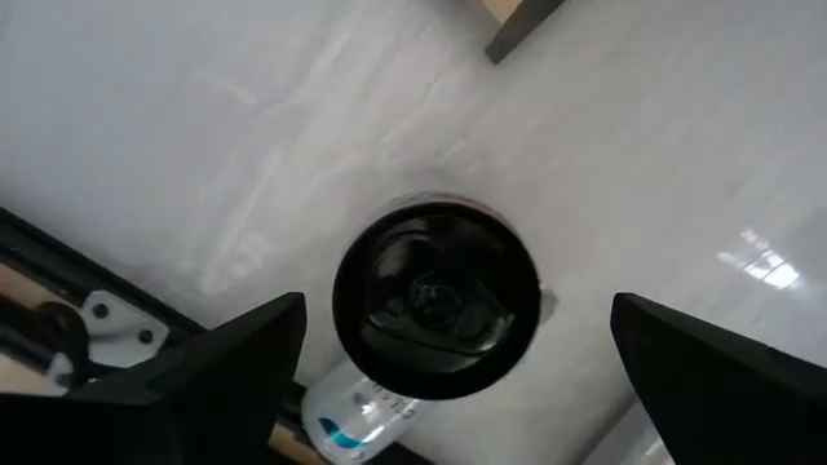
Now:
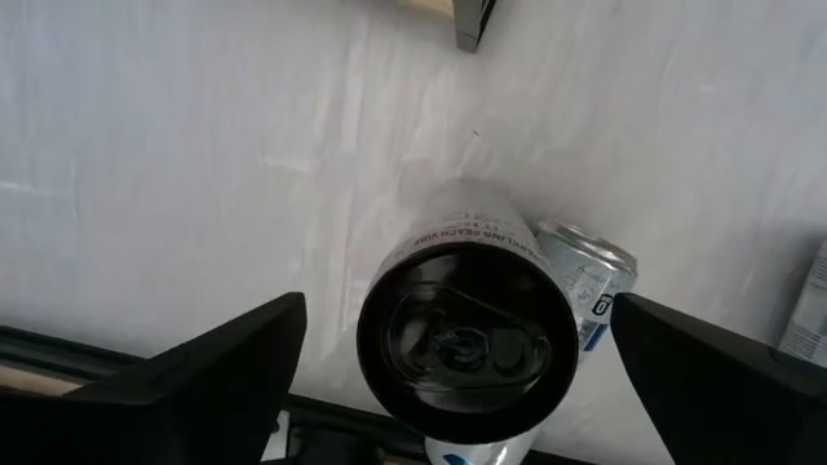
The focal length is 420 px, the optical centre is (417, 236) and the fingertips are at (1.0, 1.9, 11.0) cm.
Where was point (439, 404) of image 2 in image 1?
[384, 351]
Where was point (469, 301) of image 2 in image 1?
[460, 267]
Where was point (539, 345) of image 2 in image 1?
[499, 327]
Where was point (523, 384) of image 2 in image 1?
[470, 356]
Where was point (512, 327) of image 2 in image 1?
[485, 302]
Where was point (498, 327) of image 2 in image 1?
[473, 298]
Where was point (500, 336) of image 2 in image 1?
[471, 307]
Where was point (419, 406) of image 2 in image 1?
[365, 346]
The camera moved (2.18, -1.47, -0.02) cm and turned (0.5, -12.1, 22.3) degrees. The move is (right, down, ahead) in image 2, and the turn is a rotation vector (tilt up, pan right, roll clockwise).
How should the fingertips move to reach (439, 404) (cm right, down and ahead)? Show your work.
Same point in image 1: (384, 351)
Lens distortion: small
With the camera's turn undone = (384, 351) rotated by (-0.5, 12.1, -22.3) degrees = (519, 344)
Shift in x = 519 - 439 = 80 px
Pixels from centre = 519 - 417 = 102 px
Depth = (focal length * move right - pixels from centre * move ahead) / shift = (420 * 2.18 - 102 * (-0.02)) / 80 = (915.6 - (-2.04)) / 80 = 917.64 / 80 = 11.5 cm
Right of the camera = (x - centre x) * depth / focal length = (439 - 417) * 11.5 / 420 = 0.6 cm
Down from the camera = (y - centre y) * depth / focal length = (404 - 236) * 11.5 / 420 = 4.6 cm
Offset = (right, down, depth) - fingertips = (0.6, 4.6, 11.5) - (1.0, 1.9, 11.0) = (-0.4, 2.7, 0.5) cm
Would the fingertips close on that exact spot? no
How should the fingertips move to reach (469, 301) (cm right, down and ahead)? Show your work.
Same point in image 1: (460, 267)
Lens distortion: small
With the camera's turn undone = (460, 267) rotated by (-0.5, 12.1, -22.3) degrees = (561, 235)
Shift in x = 561 - 469 = 92 px
Pixels from centre = 561 - 417 = 144 px
Depth = (focal length * move right - pixels from centre * move ahead) / shift = (420 * 2.18 - 144 * (-0.02)) / 92 = (915.6 - (-2.88)) / 92 = 918.48 / 92 = 10.0 cm
Right of the camera = (x - centre x) * depth / focal length = (469 - 417) * 10.0 / 420 = 1.2 cm
Down from the camera = (y - centre y) * depth / focal length = (301 - 236) * 10.0 / 420 = 1.5 cm
Offset = (right, down, depth) - fingertips = (1.2, 1.5, 10.0) - (1.0, 1.9, 11.0) = (0.2, -0.4, -1.0) cm
Would the fingertips close on that exact spot? yes
